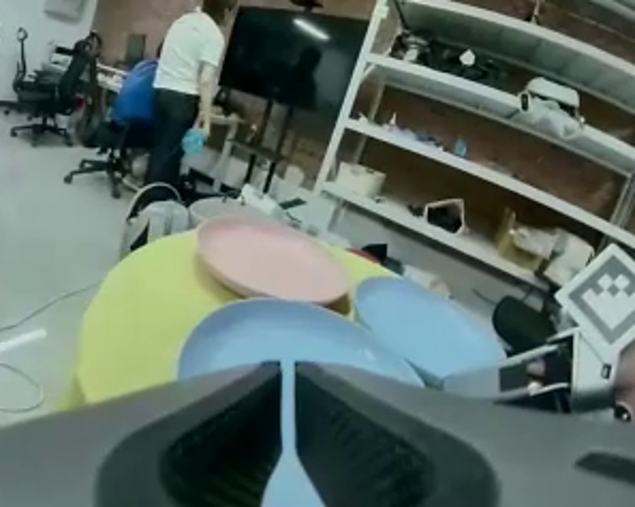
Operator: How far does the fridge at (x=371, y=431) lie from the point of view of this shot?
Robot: Fridge not visible.
Operator: Tell me the distance between the spot at (x=82, y=386) and the spot at (x=71, y=189).
Robot: Approx. 7.9 feet.
Operator: distance from camera to the pink plate at (x=270, y=257)?
Robot: Approx. 1.8 feet.
Operator: What's the distance to the spot at (x=56, y=185) from the camera position?
Robot: Approx. 6.2 feet.
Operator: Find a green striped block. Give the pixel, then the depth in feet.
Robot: Green striped block not found.
